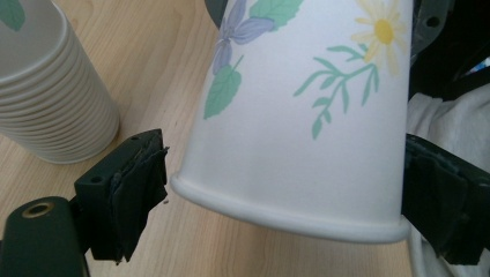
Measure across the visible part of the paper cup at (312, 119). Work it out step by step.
Physical size ~ 5.8 cm
Opposite edges: (197, 117), (405, 121)
Size in the image = sqrt((405 - 197)**2 + (121 - 117)**2) = 208 px
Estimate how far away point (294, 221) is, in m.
0.06
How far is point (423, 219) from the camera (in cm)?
8.0
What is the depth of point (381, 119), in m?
0.06
